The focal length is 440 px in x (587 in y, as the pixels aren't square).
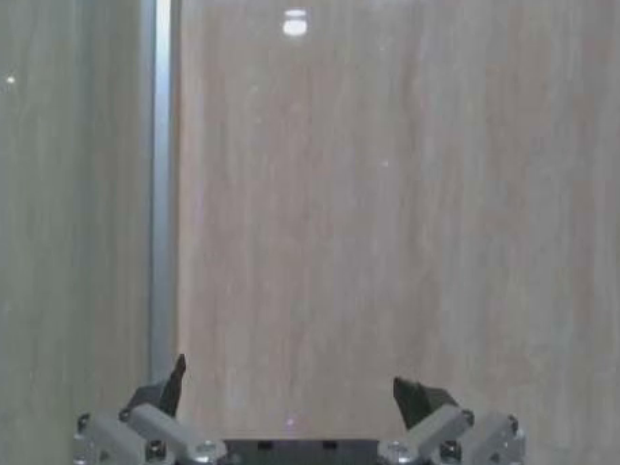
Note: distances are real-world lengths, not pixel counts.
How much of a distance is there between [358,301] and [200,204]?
0.842ft

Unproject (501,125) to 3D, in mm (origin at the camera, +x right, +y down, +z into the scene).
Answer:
(280, -118, 680)

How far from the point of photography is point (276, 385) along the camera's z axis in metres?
0.633

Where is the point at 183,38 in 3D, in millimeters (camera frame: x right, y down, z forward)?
(-190, -216, 650)

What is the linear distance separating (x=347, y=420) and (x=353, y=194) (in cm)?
24.7

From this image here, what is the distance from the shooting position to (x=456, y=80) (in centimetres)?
68.0

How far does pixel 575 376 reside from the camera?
0.667 metres

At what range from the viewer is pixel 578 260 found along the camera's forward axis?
26.64 inches

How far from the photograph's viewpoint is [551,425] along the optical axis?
0.661m

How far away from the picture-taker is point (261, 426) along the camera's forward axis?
2.039 ft

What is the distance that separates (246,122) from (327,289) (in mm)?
221

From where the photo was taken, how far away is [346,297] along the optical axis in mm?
651

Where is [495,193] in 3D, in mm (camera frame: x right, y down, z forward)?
(271, -42, 674)

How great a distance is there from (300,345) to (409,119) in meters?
0.297

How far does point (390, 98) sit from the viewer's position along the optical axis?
0.673m

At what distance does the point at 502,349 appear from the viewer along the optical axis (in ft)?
2.175

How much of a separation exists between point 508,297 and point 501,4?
0.327m

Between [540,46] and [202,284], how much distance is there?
56.6 centimetres
